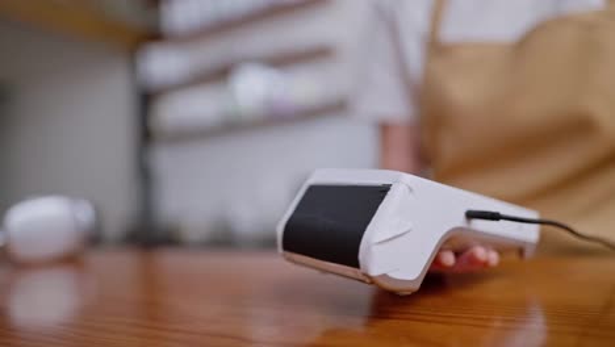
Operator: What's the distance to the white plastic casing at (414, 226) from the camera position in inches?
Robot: 17.2 inches
